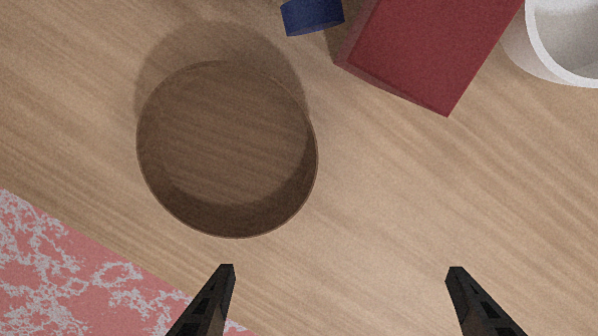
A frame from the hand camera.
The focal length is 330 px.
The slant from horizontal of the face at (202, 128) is 0°.
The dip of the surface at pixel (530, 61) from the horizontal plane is 88°.
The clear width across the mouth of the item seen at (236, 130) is 11 centimeters.
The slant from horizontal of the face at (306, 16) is 11°.
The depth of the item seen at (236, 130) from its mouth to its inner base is 2 centimeters.
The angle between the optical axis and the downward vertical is 18°.
